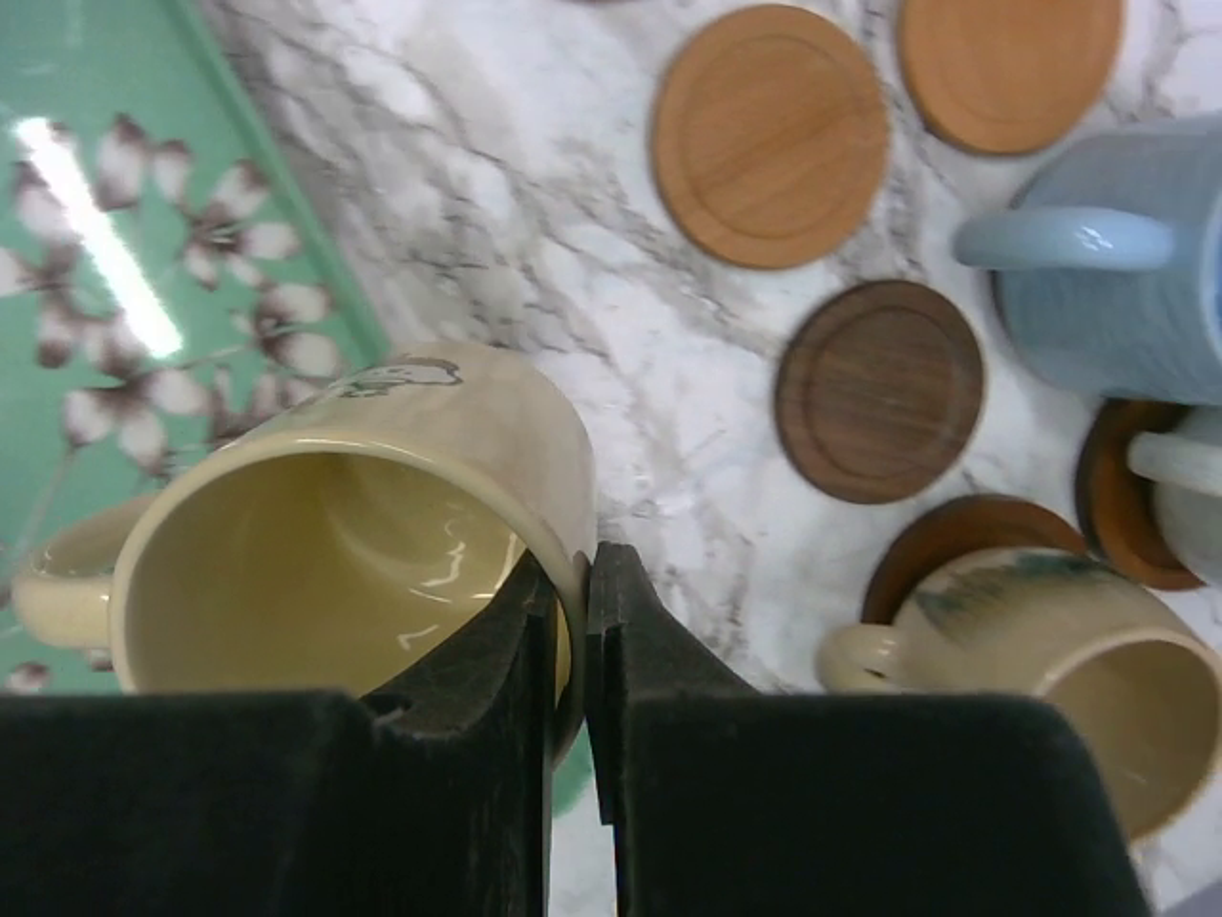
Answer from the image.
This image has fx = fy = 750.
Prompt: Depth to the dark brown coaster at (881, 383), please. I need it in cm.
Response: Maybe 29.8 centimetres.

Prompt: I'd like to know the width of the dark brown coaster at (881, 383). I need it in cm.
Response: Maybe 8.9 centimetres.

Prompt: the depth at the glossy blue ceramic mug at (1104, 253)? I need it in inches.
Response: Its depth is about 8.6 inches.

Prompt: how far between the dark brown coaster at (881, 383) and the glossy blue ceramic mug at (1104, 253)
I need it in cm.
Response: It's about 9.3 centimetres.

